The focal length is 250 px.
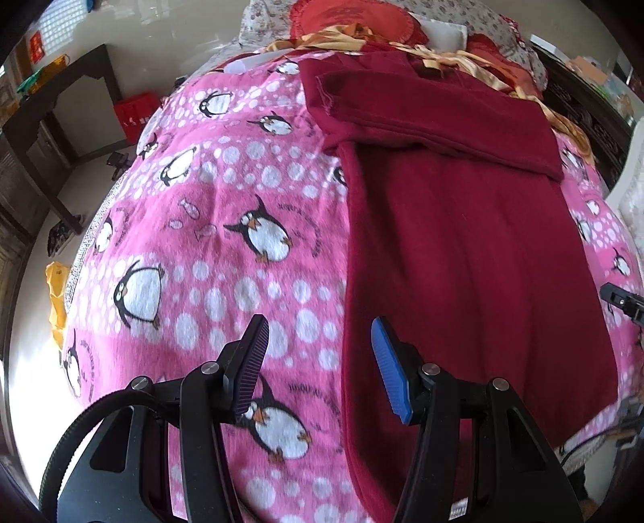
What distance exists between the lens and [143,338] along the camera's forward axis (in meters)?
0.133

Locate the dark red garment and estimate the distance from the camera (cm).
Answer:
[463,250], 18.5 cm

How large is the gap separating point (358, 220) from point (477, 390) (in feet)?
0.458

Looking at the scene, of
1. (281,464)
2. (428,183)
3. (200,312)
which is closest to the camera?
(281,464)

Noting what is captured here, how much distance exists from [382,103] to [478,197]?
0.478 feet

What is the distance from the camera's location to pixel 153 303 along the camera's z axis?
0.482 feet

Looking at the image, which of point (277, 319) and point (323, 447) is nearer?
point (323, 447)

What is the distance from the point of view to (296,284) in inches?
6.86

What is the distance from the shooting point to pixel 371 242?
176 millimetres

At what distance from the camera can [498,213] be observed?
0.197 metres

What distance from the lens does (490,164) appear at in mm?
232

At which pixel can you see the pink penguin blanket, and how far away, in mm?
[209,225], 186 mm

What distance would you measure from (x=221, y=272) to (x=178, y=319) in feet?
0.154

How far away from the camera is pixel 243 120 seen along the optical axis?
23.8 centimetres

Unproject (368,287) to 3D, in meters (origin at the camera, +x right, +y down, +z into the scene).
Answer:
(0.033, 0.017, 0.165)

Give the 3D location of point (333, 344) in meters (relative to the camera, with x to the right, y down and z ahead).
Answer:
(0.010, 0.054, 0.159)

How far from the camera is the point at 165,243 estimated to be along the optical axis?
167 millimetres

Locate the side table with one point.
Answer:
(48, 104)

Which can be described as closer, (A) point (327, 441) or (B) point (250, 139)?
(A) point (327, 441)

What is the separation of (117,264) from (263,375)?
157 mm
